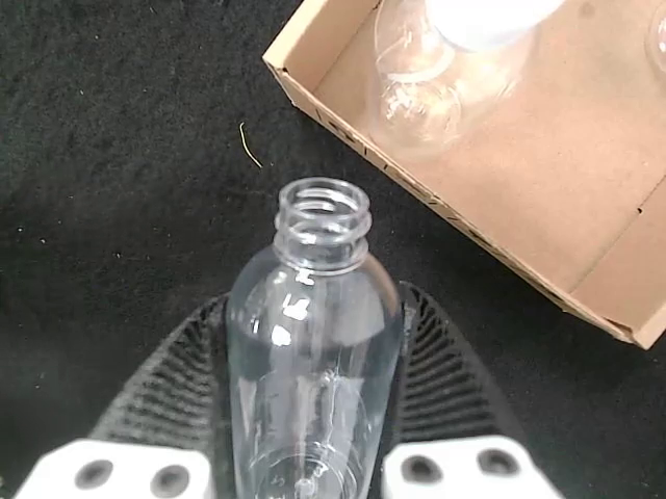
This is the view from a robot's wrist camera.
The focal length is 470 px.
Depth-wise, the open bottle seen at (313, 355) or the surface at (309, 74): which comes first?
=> the open bottle seen at (313, 355)
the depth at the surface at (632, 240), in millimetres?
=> 187 millimetres
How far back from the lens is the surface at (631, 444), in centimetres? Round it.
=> 20 centimetres
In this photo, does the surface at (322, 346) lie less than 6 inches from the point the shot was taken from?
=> yes
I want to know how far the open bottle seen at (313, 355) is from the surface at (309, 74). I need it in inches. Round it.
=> 5 inches
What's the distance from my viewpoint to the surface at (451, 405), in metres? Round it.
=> 0.09 metres
